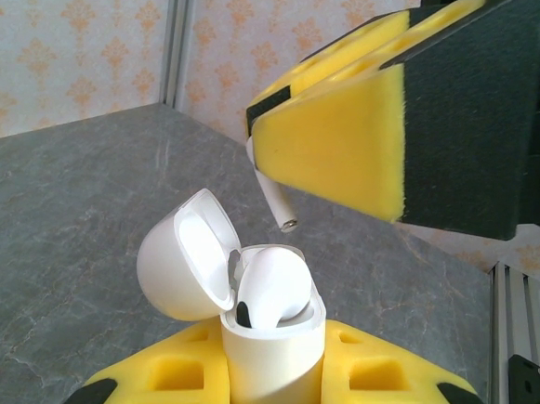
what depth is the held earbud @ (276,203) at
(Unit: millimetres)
105 mm
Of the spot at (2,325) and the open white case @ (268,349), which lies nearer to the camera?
The open white case @ (268,349)
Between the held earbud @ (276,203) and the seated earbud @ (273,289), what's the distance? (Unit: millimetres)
39 mm
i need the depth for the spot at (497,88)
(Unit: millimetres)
76 mm
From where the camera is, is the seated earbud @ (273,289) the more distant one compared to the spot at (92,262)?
No
